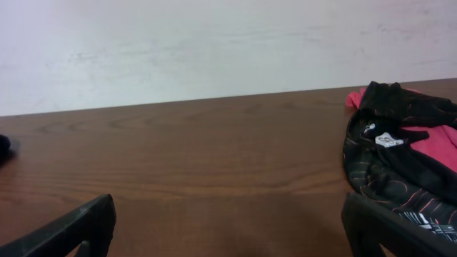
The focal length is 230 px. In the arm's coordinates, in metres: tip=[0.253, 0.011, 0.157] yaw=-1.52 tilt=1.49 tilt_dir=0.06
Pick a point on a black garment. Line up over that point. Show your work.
Black garment: pixel (398, 177)
Where the gripper would land: below the image
Error right in the image ≈ 0.193 m
Error up in the image ≈ 0.152 m
Image right, in the arm's axes = (cos(yaw), sin(yaw)) = (cos(-1.52), sin(-1.52)) = (0.051, -0.999)
Image up, in the arm's axes = (-sin(yaw), cos(yaw)) = (0.999, 0.051)
Move = error right × image right + error up × image up = 0.193 × (0.051, -0.999) + 0.152 × (0.999, 0.051) = (0.162, -0.185) m
Target = tip + move = (0.253, 0.011) + (0.162, -0.185) = (0.415, -0.174) m
Distance to move = √(0.162² + (-0.185)²) = 0.246 m
Lined up to begin with (within 0.02 m)? 0.246 ≥ 0.02, so no
